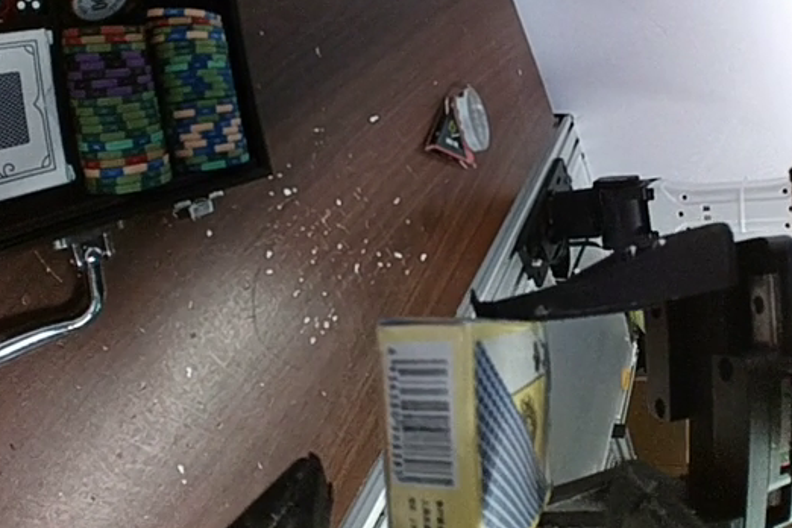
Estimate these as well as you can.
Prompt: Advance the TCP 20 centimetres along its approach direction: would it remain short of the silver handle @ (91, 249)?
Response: no

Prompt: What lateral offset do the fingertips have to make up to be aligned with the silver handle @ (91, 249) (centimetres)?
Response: 15.0 centimetres left

